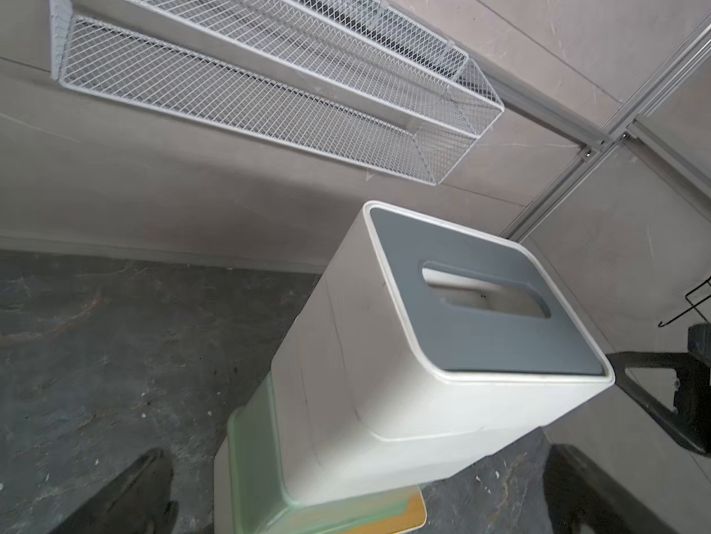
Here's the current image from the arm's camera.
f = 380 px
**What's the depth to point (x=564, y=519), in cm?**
8.5cm

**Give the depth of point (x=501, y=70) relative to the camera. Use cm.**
56.3cm

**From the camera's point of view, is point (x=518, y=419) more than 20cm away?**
Yes

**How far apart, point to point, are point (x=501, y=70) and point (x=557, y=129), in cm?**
21.9cm

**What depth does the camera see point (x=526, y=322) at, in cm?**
24.5cm

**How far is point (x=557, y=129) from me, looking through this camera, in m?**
0.707m

